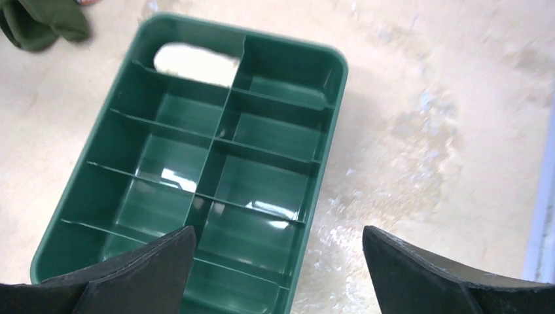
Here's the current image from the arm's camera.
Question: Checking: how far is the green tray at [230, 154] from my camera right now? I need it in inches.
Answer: 13.8in

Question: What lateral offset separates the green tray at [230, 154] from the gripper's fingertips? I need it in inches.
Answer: Left by 2.4in

